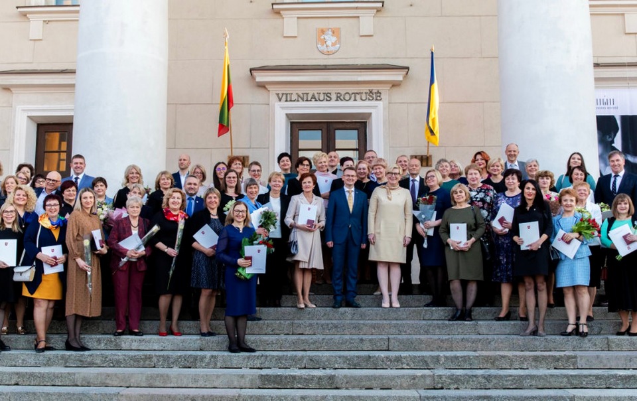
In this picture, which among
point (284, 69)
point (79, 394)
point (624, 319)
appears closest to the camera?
point (79, 394)

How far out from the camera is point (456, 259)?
7.95 m

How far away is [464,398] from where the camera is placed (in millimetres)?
6074

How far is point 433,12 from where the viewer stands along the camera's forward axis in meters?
12.6

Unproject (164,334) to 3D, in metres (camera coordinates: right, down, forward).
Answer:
(-1.74, 1.51, 7.55)

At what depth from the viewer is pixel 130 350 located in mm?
7293

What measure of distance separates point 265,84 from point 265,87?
0.22 ft

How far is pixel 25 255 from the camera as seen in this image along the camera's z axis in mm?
7395

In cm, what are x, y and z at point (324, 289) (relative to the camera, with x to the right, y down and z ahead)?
(7, 118, 880)

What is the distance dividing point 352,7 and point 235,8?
224cm

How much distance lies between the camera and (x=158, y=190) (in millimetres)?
8523

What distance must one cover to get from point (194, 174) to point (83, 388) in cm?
354

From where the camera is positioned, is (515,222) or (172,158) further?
(172,158)

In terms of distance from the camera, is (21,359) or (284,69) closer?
(21,359)

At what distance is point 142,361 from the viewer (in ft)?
22.6

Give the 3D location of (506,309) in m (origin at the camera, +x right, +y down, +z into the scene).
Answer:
(2.19, 1.27, 7.77)

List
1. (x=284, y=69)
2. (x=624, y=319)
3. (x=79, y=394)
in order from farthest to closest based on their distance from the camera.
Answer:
(x=284, y=69) → (x=624, y=319) → (x=79, y=394)

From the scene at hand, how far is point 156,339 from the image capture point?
289 inches

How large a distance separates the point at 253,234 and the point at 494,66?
707 centimetres

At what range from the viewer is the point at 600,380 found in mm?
6438

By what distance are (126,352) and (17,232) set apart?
1.87 meters

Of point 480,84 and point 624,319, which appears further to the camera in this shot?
point 480,84

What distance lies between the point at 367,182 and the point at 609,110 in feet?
19.2
